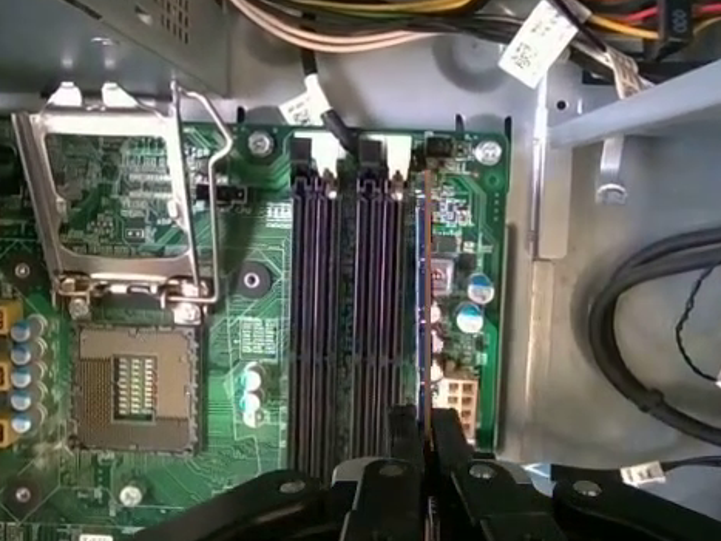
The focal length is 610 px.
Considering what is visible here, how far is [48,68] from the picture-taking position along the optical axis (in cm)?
15.8

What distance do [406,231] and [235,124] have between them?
64mm

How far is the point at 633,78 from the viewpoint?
158 millimetres

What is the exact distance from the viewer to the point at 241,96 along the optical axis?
0.20m

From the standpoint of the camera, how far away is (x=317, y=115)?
19.6 centimetres

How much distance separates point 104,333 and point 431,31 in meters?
0.14

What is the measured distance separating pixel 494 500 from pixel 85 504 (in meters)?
0.16

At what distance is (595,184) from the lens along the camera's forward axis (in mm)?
204

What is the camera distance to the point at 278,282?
198mm

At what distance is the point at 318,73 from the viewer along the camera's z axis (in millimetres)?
199

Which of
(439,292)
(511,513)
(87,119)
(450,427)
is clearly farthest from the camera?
(439,292)

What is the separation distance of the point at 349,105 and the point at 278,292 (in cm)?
6.6

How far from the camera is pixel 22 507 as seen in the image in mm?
211

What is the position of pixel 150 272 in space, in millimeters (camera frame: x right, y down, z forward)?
(-66, 1, 194)

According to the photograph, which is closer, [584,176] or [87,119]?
[87,119]

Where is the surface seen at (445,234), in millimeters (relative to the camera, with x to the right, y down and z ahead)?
(27, -12, 193)

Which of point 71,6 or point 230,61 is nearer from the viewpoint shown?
point 71,6

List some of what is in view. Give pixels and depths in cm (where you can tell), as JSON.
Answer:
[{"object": "bare processor socket", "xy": [136, 393], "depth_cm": 20.4}, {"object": "ram", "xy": [423, 308]}]
